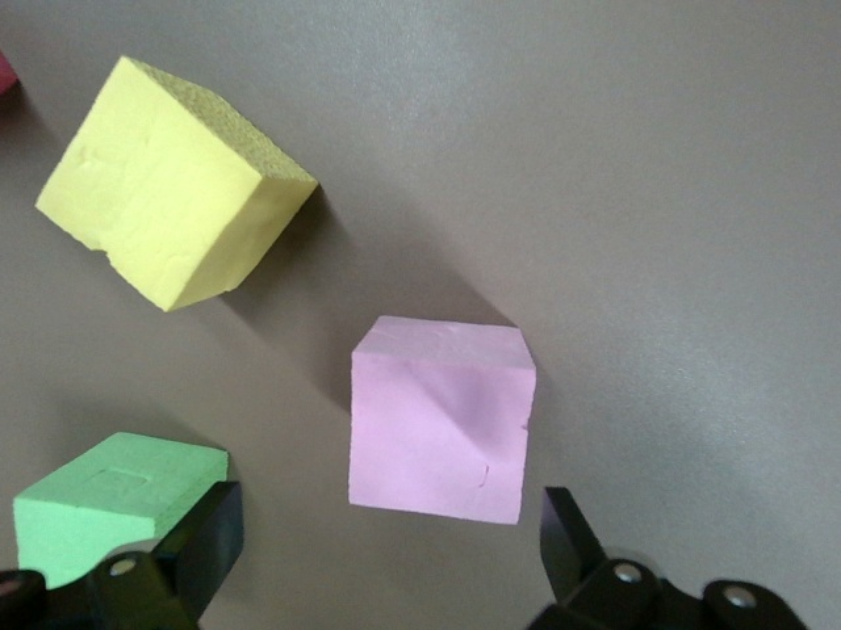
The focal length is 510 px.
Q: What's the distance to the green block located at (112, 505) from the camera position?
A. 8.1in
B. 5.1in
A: A. 8.1in
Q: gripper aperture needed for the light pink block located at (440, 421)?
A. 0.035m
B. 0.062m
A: B. 0.062m
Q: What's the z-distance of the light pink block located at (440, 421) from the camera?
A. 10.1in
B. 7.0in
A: B. 7.0in
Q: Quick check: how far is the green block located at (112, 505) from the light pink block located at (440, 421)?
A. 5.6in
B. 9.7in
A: A. 5.6in
